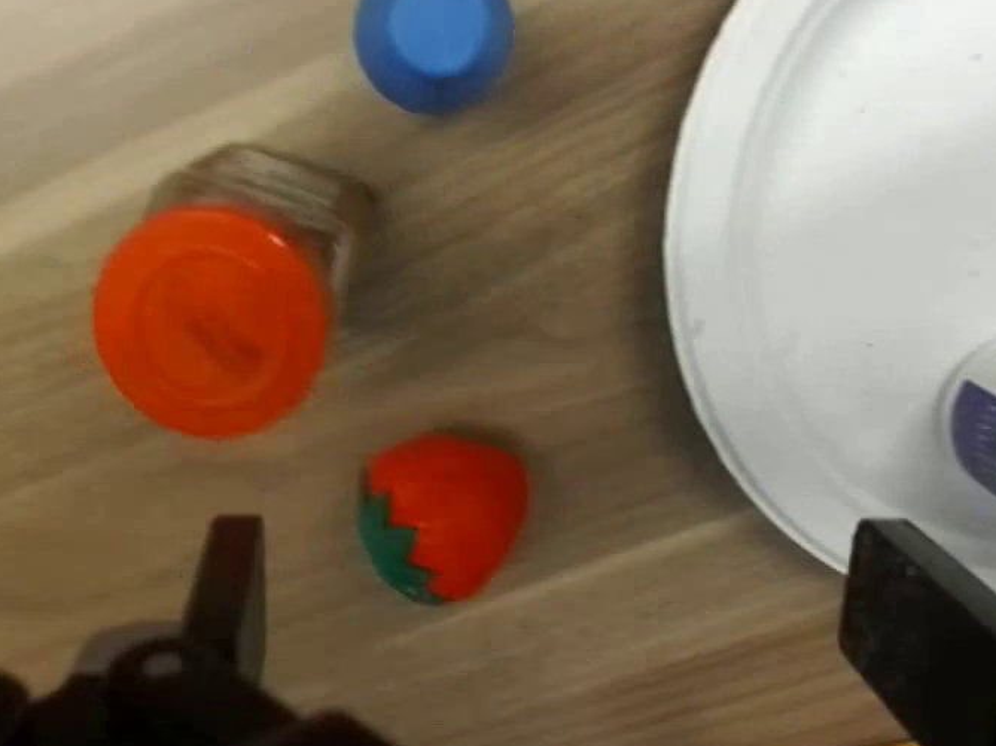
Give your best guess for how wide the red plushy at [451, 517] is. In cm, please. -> 4.5
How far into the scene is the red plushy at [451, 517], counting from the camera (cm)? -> 28.2
